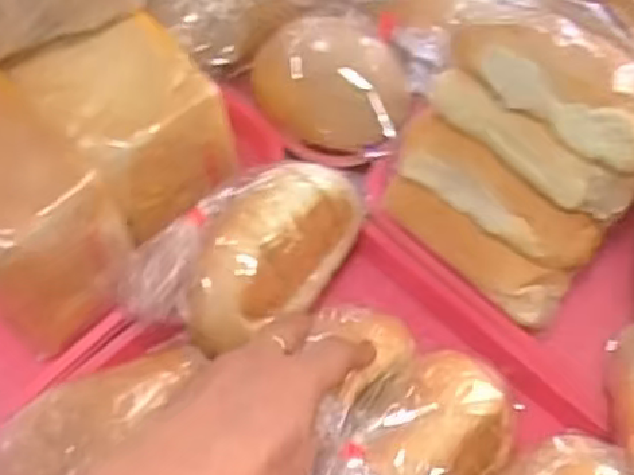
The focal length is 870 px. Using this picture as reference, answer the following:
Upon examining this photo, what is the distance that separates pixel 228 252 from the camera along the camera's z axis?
0.511 meters

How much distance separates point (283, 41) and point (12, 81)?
18.1 centimetres

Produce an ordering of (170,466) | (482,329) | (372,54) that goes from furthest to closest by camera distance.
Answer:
(372,54) > (482,329) > (170,466)

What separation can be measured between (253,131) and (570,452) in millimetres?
311

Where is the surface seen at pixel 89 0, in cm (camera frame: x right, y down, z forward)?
(-13.5, -14.1, 53.5)

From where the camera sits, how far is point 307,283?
0.544 metres

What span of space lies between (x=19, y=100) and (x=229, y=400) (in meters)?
0.248

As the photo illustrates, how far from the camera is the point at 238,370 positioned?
40.4 centimetres

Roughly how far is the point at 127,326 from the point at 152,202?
0.080 m

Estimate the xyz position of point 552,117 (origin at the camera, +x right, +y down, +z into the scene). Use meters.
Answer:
(0.129, -0.065, 0.478)

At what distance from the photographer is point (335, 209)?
1.782ft

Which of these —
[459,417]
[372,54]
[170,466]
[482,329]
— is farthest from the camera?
[372,54]

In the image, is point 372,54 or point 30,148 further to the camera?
point 372,54

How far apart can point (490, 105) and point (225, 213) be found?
167mm

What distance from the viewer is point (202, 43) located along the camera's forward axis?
58.1 cm

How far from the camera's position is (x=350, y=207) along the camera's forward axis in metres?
0.550

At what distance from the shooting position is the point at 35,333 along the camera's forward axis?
0.526m

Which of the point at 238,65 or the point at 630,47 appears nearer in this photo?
the point at 630,47

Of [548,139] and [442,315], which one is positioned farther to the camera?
[442,315]

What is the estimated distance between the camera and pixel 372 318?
48.7cm

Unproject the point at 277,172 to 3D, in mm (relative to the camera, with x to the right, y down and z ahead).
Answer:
(-23, -38, 528)

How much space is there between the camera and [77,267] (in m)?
0.518

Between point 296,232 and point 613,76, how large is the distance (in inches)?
7.72
